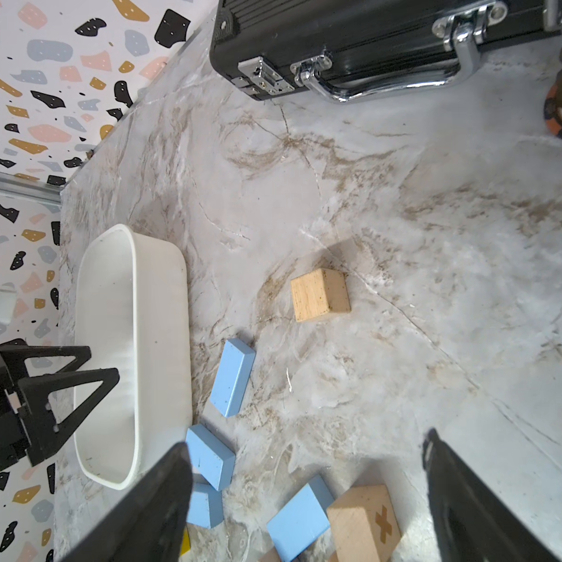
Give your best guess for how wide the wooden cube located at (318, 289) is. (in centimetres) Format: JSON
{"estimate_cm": 3.9}
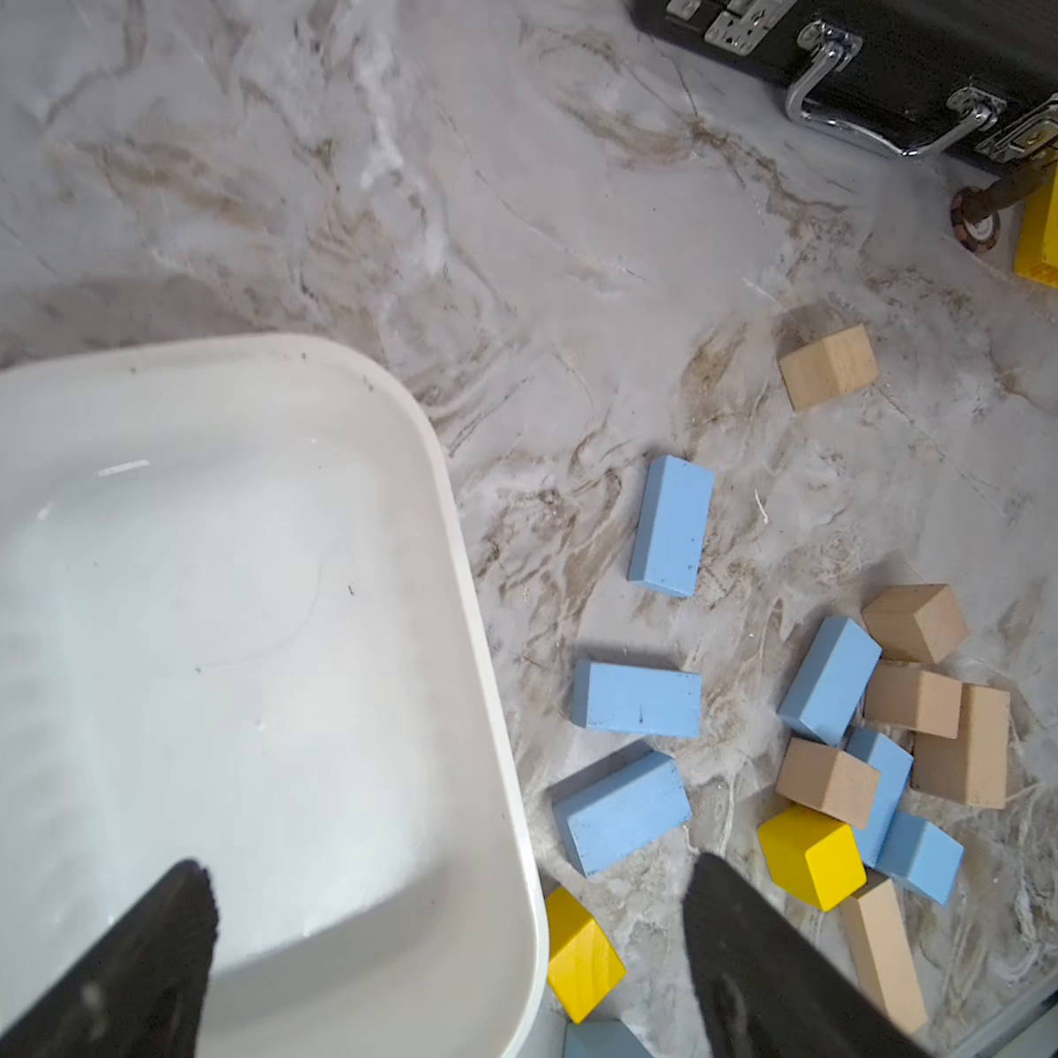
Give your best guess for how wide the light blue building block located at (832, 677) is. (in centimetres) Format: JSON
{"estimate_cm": 3.5}
